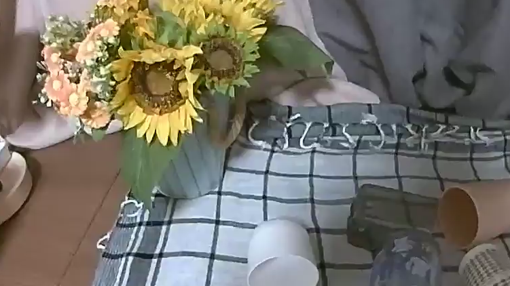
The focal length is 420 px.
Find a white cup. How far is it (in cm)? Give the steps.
Location: (282, 272)
Edge pixels: (247, 260), (314, 260)
Span in the image = 314 - 247 = 67 px
True span ≈ 6.2 cm
Depth = focal length · true span / span in the image = 420 · 6.2 / 67 = 38.9 cm
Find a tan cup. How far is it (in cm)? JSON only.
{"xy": [475, 210], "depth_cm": 41.8}
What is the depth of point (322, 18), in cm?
59.8
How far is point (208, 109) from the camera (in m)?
0.446
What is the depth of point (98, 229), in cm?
50.8
